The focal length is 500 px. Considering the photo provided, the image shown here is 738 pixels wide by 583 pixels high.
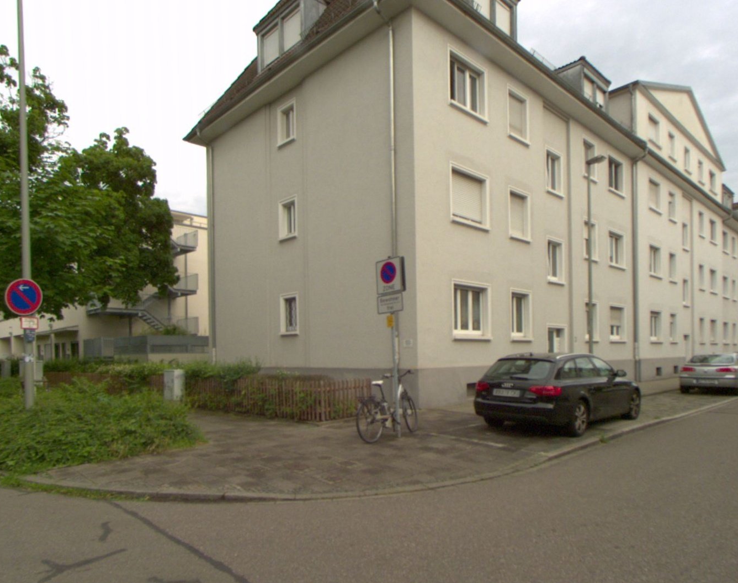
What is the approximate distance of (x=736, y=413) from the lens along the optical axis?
13.0 meters

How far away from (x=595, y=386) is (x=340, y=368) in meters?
6.89

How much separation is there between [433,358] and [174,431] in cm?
657

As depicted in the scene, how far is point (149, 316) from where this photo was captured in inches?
1213

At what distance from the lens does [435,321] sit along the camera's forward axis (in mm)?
12670

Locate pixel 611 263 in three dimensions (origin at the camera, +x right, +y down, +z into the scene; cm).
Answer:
(980, -103, 2110)

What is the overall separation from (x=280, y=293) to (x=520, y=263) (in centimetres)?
761

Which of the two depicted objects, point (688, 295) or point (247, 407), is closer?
point (247, 407)

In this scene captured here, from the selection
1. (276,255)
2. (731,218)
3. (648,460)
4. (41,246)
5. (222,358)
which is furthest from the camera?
(731,218)

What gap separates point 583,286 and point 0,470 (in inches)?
712

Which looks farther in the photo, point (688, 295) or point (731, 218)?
point (731, 218)

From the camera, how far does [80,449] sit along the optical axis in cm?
698

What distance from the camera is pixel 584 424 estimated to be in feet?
28.0

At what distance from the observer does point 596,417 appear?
28.7ft

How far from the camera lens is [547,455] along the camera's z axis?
25.5ft

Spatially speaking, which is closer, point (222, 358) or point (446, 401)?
point (446, 401)

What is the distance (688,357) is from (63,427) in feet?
100

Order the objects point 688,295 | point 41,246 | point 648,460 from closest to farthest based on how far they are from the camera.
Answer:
point 648,460 < point 41,246 < point 688,295

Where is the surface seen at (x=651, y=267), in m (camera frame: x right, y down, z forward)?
(12.73, -0.98, 23.60)

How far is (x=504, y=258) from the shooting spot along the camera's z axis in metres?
15.2

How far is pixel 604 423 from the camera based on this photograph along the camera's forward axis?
941 cm

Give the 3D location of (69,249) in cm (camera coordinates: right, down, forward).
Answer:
(-685, -93, 1145)

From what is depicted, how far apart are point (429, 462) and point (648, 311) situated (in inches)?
768
